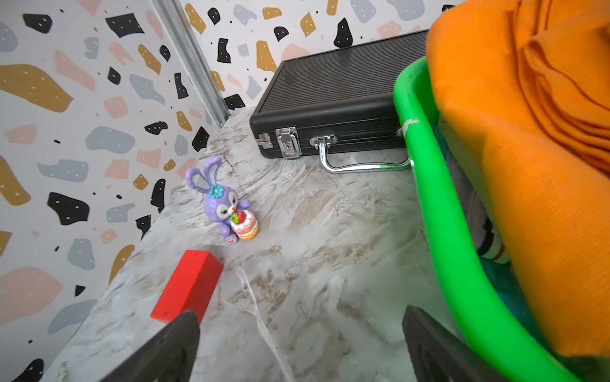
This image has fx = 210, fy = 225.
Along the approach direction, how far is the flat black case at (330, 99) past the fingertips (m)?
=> Something like 0.213 metres.
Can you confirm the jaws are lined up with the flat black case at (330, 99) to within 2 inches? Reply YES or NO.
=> NO.
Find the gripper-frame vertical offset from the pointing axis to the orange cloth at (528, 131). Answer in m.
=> Move 0.068 metres up.
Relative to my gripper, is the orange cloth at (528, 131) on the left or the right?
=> My answer: right.
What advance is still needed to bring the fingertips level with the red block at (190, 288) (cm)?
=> Around 6.4 centimetres forward.
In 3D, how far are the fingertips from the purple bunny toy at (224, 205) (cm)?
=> I'd put it at 14.4 centimetres.
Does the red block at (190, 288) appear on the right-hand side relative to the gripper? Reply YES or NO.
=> NO.
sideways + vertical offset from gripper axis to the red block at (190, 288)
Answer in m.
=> You'd move 0.093 metres left and 0.057 metres down.
